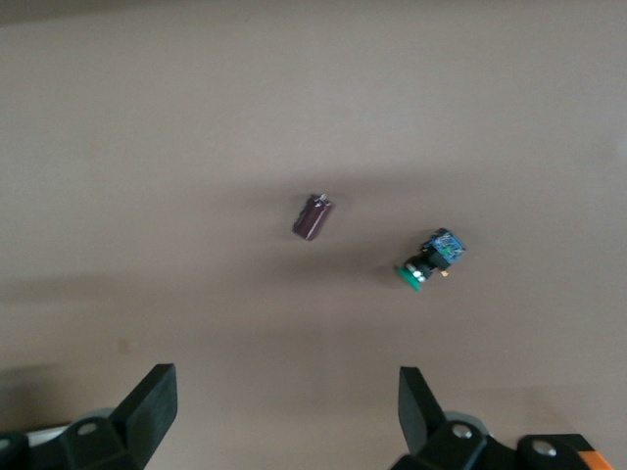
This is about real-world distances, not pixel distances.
### How distant is the spot at (136, 59) from the spot at (201, 220)?
approximately 0.205 metres

### Distance of the spot at (355, 72) from the lens?
approximately 0.434 metres

### Can you tell how far the spot at (201, 220) is from the camera?
approximately 0.481 metres

